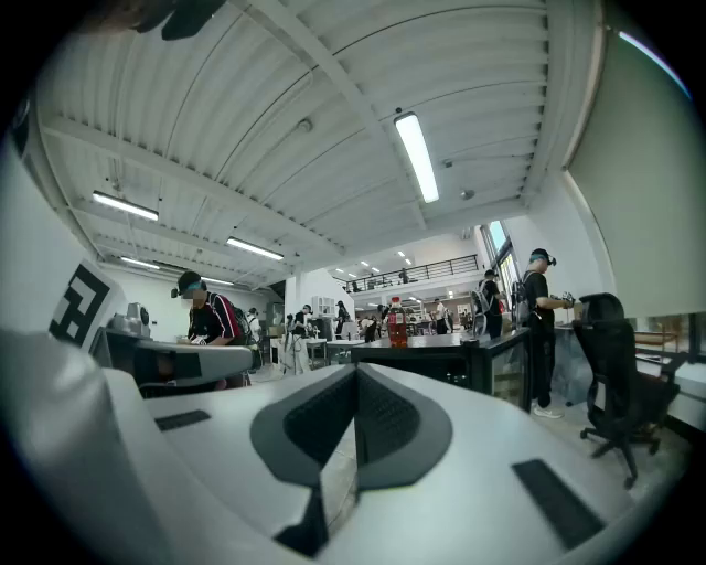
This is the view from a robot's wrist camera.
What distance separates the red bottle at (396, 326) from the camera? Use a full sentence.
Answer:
The range from the camera to the red bottle at (396, 326) is 20.7 in.
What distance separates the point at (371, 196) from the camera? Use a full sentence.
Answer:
The range from the camera to the point at (371, 196) is 89.8 in.
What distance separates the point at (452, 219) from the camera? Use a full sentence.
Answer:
The range from the camera to the point at (452, 219) is 102.8 in.
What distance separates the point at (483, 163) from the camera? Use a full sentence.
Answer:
The range from the camera to the point at (483, 163) is 61.5 in.
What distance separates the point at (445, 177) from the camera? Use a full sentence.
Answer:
The range from the camera to the point at (445, 177) is 73.7 in.
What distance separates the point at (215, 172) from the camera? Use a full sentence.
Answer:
The range from the camera to the point at (215, 172) is 57.5 in.
